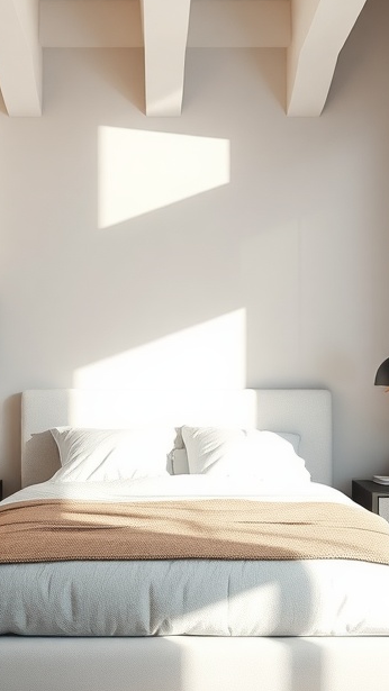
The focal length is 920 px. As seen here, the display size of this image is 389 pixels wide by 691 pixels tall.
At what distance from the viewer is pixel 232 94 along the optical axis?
5027 millimetres

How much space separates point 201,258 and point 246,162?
1.95 ft

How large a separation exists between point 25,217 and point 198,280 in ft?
3.33

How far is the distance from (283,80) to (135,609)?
127 inches

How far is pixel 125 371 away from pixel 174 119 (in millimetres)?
1420

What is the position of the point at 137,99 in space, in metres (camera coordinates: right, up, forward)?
(-0.31, 1.36, 5.01)

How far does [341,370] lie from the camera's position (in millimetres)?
5073

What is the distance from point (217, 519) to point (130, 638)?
2.14 ft

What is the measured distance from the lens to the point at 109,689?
9.06ft

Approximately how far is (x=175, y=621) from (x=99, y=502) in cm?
92

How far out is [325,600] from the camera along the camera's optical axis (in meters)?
2.84

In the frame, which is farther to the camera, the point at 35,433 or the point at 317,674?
the point at 35,433

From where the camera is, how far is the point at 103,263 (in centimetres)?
502

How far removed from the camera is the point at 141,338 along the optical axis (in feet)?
16.5

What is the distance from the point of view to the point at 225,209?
5.04m

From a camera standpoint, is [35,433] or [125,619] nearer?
[125,619]

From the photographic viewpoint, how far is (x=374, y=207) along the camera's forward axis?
16.6 feet

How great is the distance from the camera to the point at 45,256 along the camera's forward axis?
502 centimetres

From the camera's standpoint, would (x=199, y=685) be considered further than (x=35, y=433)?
No

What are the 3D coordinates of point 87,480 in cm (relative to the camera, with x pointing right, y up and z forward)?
(-51, -64, 443)

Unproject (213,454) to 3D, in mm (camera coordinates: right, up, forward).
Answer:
(89, -527, 4523)
